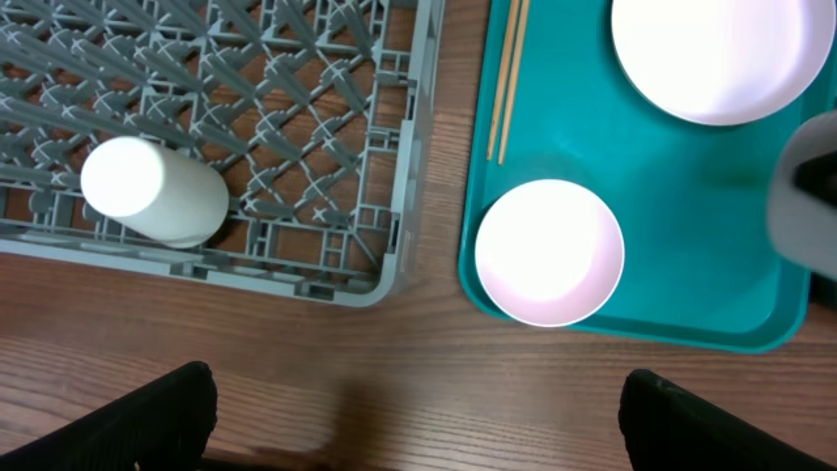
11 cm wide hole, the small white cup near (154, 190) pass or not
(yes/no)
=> Yes.
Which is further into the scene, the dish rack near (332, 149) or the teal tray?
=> teal tray
